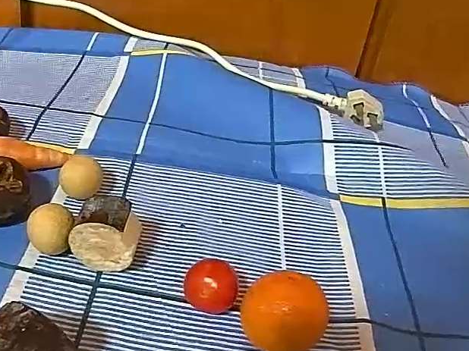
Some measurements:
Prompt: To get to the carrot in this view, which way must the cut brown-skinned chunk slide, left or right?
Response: left

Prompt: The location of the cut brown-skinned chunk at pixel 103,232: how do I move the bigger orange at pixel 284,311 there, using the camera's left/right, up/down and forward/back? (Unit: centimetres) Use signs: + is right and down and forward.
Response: [-7.8, -3.3, +2.9]

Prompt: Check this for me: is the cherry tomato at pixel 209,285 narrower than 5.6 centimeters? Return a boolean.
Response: True

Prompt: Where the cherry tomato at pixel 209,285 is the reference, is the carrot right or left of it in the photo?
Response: left

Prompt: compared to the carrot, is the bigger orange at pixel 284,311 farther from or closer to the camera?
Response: closer

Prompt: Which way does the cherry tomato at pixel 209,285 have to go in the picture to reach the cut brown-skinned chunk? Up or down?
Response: up

